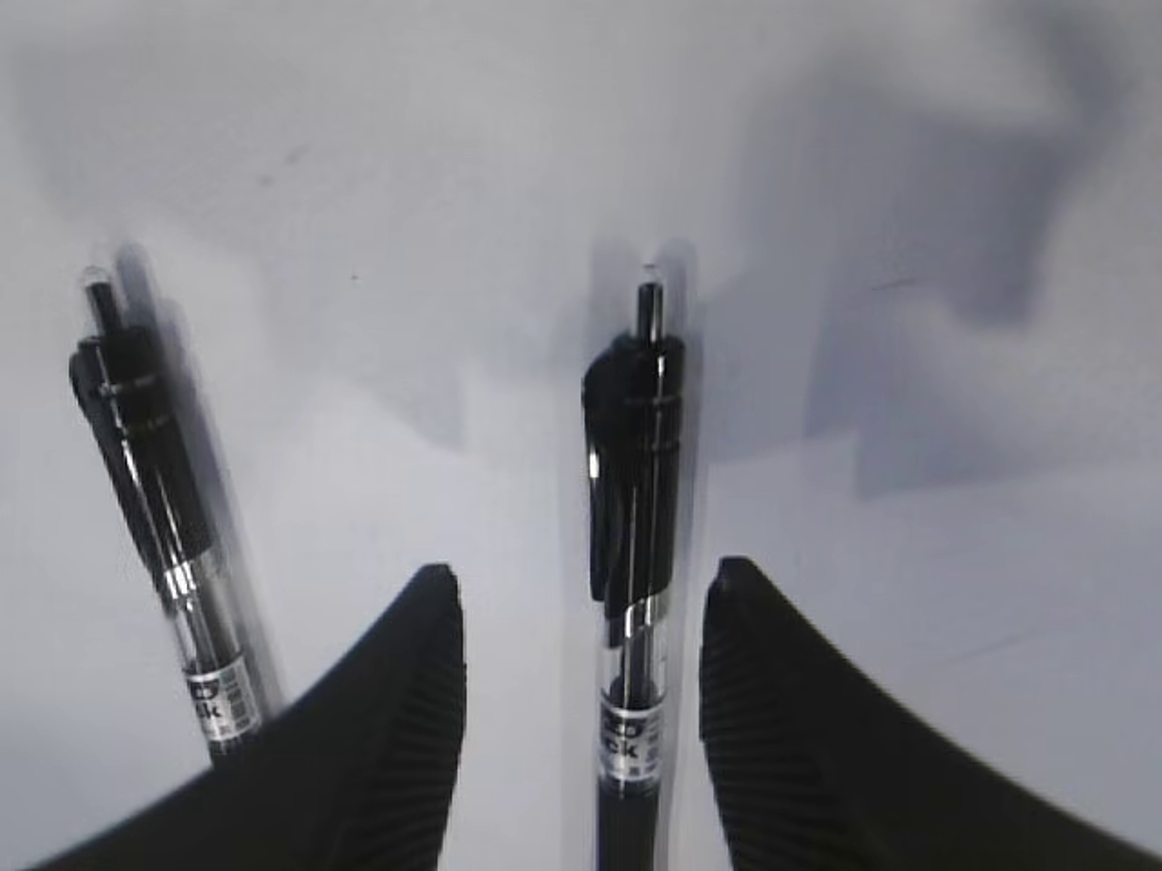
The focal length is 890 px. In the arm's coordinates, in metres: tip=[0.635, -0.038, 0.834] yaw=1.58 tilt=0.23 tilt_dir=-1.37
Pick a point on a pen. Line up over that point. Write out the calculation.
Pen: at (630, 391)
Where the gripper would land: (607, 490)
Offset right in the picture ≈ 0.003 m
Offset up in the picture ≈ 0.017 m
Picture right, in the arm's axes = (cos(yaw), sin(yaw)) = (cos(1.58), sin(1.58)) = (-0.009, 1.000)
Picture up, in the arm's axes = (-sin(yaw), cos(yaw)) = (-1.000, -0.009)
Move = offset right · picture right + offset up · picture up = 0.003 · (-0.009, 1.000) + 0.017 · (-1.000, -0.009) = (-0.017, 0.003) m
Goal = tip + move = (0.635, -0.038) + (-0.017, 0.003) = (0.618, -0.035) m
Distance to move = √((-0.017)² + 0.003²) = 0.017 m
Lined up before moving (within 0.02 m)? 0.017 < 0.02, so yes
